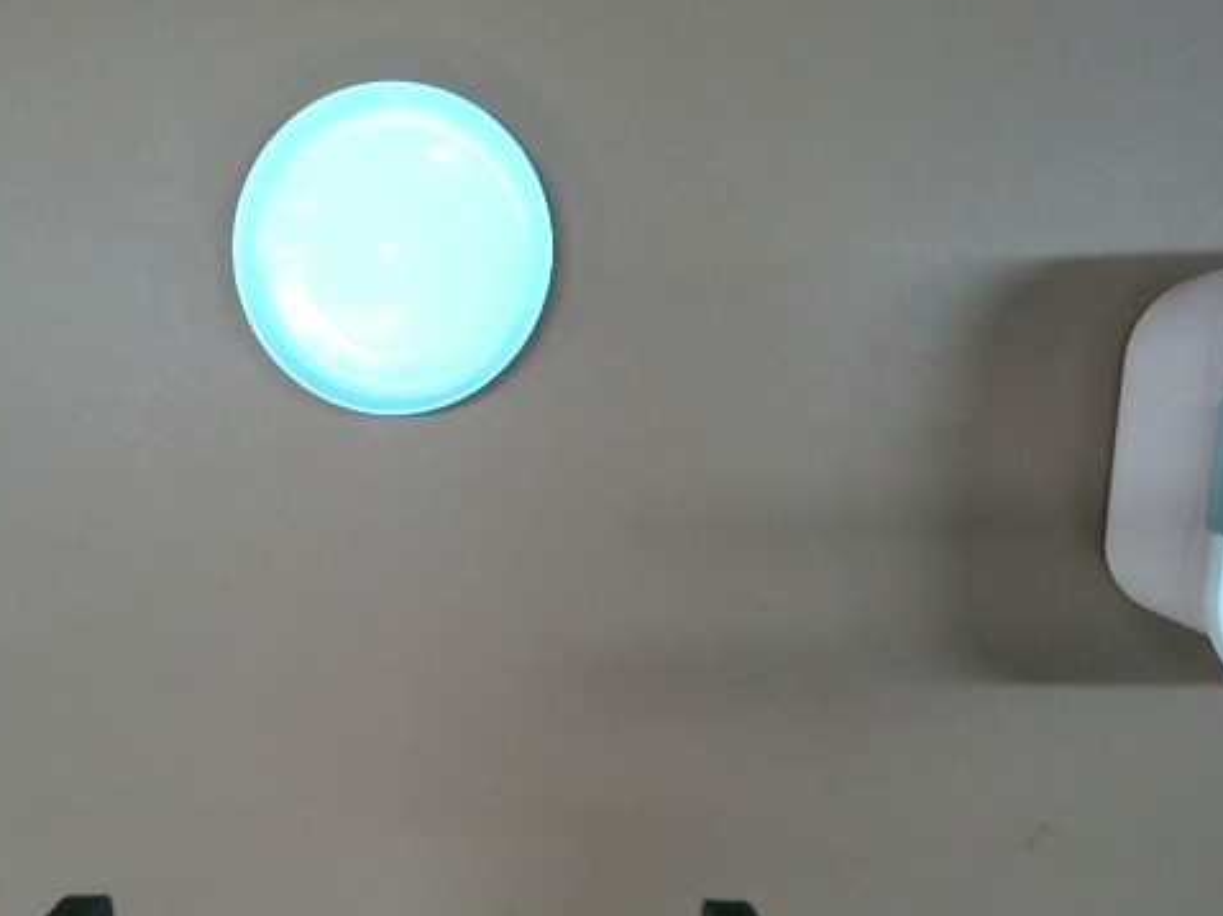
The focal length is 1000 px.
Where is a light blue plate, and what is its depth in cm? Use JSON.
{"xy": [395, 218], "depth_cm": 58.0}
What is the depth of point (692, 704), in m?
0.63
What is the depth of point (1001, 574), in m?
0.61
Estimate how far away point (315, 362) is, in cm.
59.5
